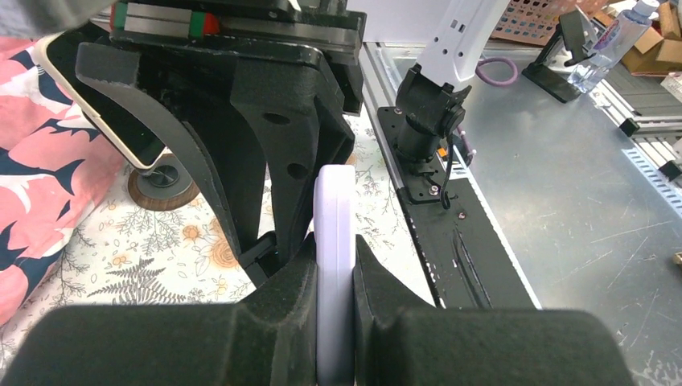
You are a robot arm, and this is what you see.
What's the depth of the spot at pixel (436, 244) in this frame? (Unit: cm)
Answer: 46.4 centimetres
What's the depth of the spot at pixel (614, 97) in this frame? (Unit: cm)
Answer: 75.0 centimetres
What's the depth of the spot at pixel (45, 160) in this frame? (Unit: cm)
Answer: 38.6 centimetres
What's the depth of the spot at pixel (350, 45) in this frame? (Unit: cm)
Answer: 9.5 centimetres
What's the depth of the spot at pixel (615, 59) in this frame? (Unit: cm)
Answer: 68.2 centimetres
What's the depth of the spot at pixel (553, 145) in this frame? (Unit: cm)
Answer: 62.3 centimetres
